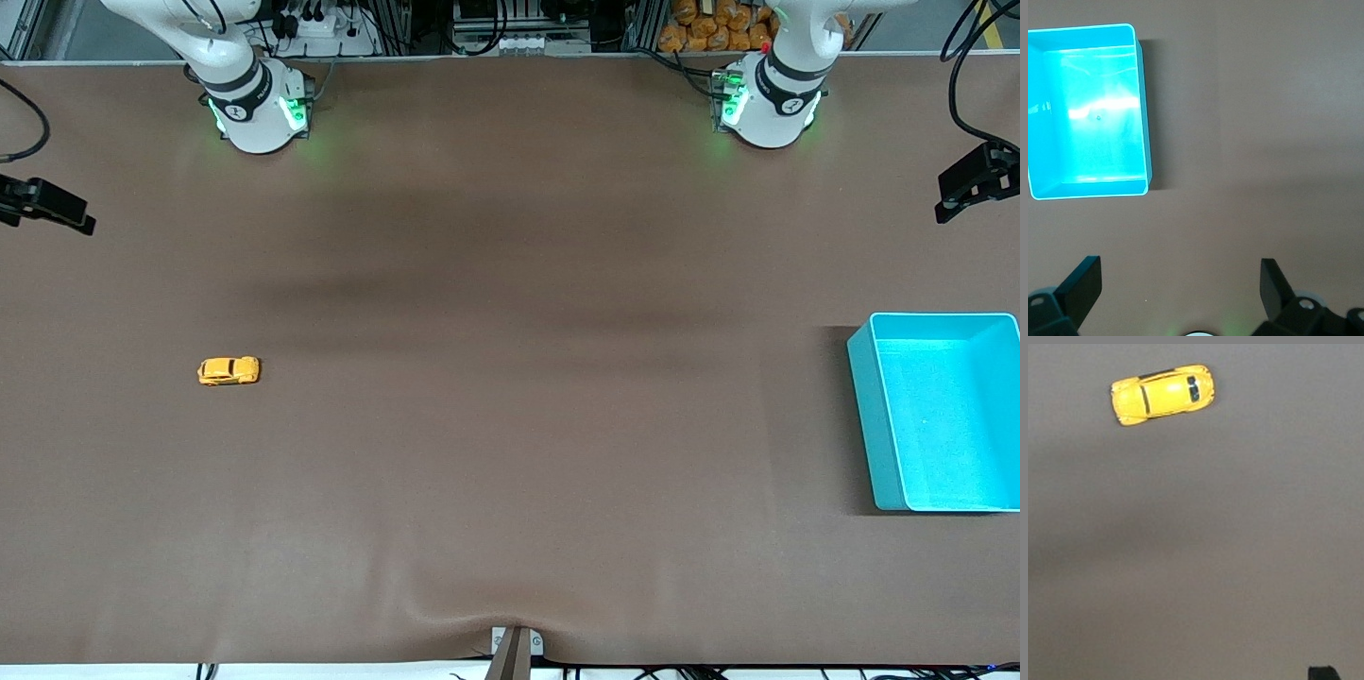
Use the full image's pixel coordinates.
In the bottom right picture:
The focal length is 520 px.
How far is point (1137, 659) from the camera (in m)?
0.635
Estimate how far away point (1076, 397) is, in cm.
54.8
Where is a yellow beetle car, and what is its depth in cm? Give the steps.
Position in the image: (1162, 394)
Edges: (1113, 405), (1214, 382)
Size in pixels = √((1214 - 1113)² + (405 - 382)²) = 104 px
Physical size ≈ 10.3 cm
Distance = focal length · physical size / size in pixels = 520 · 10.3 / 104 = 51.5 cm
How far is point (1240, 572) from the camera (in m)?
0.600
